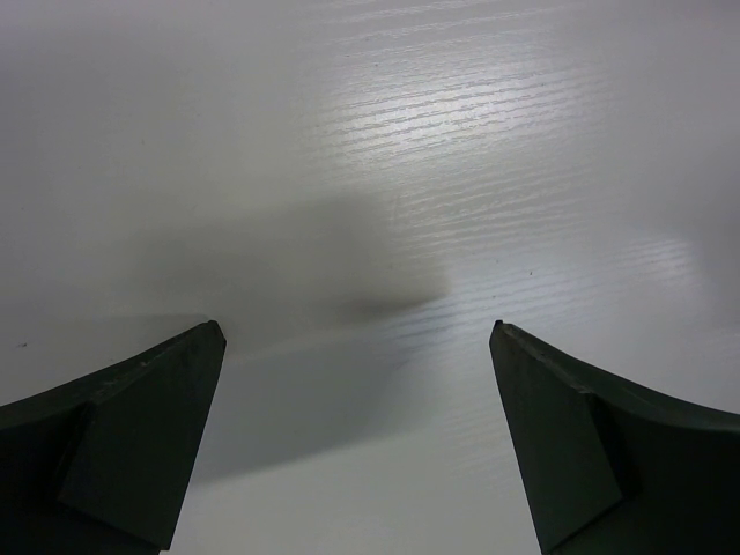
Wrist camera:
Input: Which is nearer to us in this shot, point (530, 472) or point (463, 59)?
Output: point (530, 472)
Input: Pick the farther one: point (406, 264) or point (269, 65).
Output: point (406, 264)
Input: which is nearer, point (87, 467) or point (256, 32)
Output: point (87, 467)
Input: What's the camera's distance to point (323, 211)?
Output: around 14.8 centimeters
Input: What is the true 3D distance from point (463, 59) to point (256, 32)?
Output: around 6.4 centimeters
